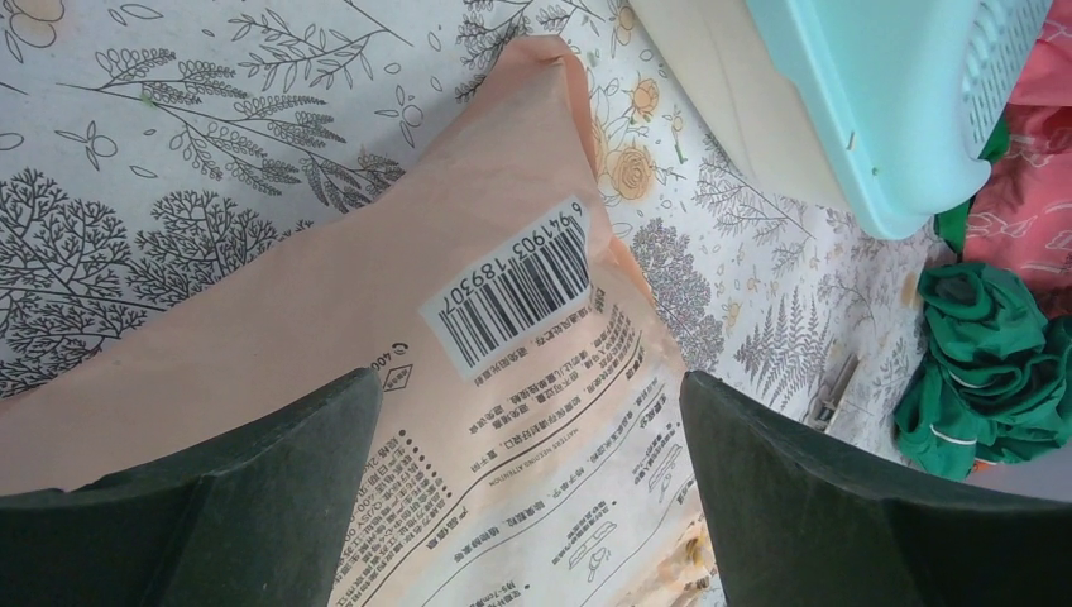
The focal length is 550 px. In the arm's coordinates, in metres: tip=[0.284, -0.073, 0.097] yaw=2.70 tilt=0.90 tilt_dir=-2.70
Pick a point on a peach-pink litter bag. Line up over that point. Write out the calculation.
Peach-pink litter bag: at (467, 287)
Spot straight below the gripper: (466, 349)
Error right in the picture ≈ 0.002 m
Error up in the picture ≈ 0.019 m
Picture right, in the arm's axes = (cos(yaw), sin(yaw)) = (cos(2.70), sin(2.70)) = (-0.904, 0.427)
Picture up, in the arm's axes = (-sin(yaw), cos(yaw)) = (-0.427, -0.904)
Move = error right * picture right + error up * picture up = 0.002 * (-0.904, 0.427) + 0.019 * (-0.427, -0.904) = (-0.010, -0.016) m
Goal = tip + move = (0.284, -0.073) + (-0.010, -0.016) = (0.274, -0.089) m
Length of the move = sqrt((-0.010)^2 + (-0.016)^2) = 0.019 m
Lined up before the move (within 0.02 m)? 0.019 < 0.02, so yes
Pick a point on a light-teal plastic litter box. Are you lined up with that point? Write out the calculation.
Light-teal plastic litter box: at (850, 91)
Spot straight below the gripper: (466, 349)
Error right in the picture ≈ 0.154 m
Error up in the picture ≈ 0.088 m
Picture right, in the arm's axes = (cos(yaw), sin(yaw)) = (cos(2.70), sin(2.70)) = (-0.904, 0.427)
Picture up, in the arm's axes = (-sin(yaw), cos(yaw)) = (-0.427, -0.904)
Move = error right * picture right + error up * picture up = 0.154 * (-0.904, 0.427) + 0.088 * (-0.427, -0.904) = (-0.177, -0.014) m
Goal = tip + move = (0.284, -0.073) + (-0.177, -0.014) = (0.107, -0.087) m
Length of the move = sqrt((-0.177)^2 + (-0.014)^2) = 0.178 m
Lined up (within 0.02 m)? 0.178 >= 0.02, so no
